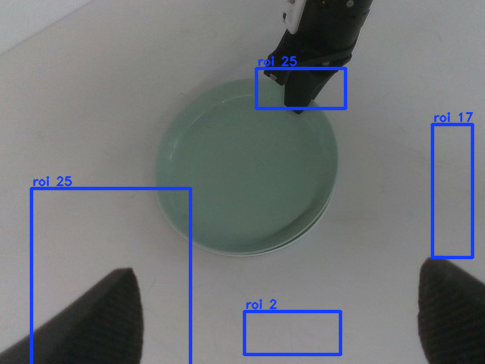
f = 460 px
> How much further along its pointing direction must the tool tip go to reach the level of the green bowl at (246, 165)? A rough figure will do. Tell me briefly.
36cm along the approach axis.
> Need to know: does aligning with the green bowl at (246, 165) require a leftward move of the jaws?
Yes
